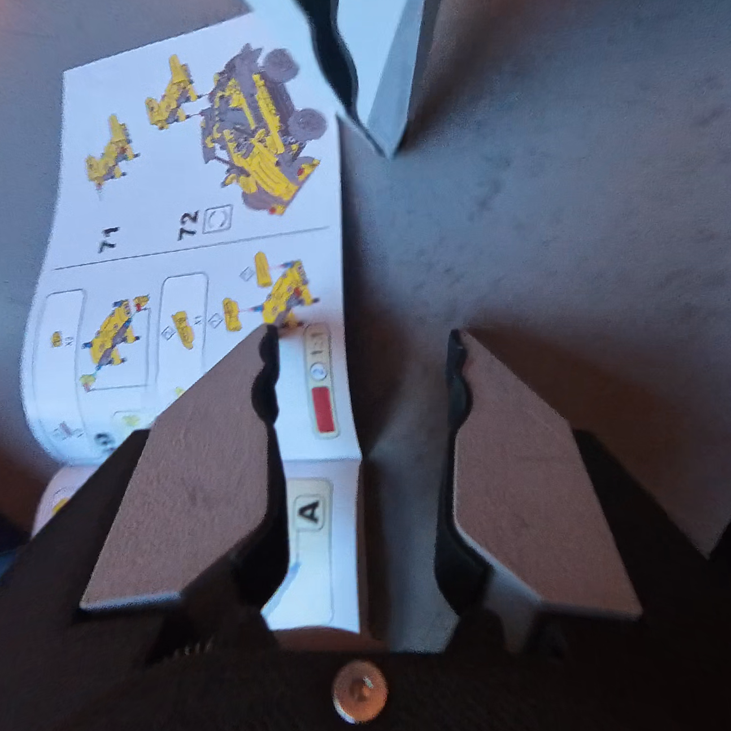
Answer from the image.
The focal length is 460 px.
**Give the depth of the open instruction booklet at column 199, row 214 relative to the camera. Roughly is fine.**
179 mm.

**Does the camera see the spot at column 635, row 397 from a shorter distance than the spot at column 274, row 497?**
No.

**how far is it the grey table at column 644, row 125 to the spot at column 588, row 363
Roughly is fine.**
78 mm.

**The spot at column 114, row 146 and the spot at column 588, row 363: which of them is farther from the lens?**
The spot at column 114, row 146.

**Let me know the depth of the grey table at column 644, row 125. Roughly is fine.**
147 mm.

**If I drew a straight line from the spot at column 274, row 497 to the open instruction booklet at column 199, row 214, how long would it be? Roughly is fine.**
140 mm.

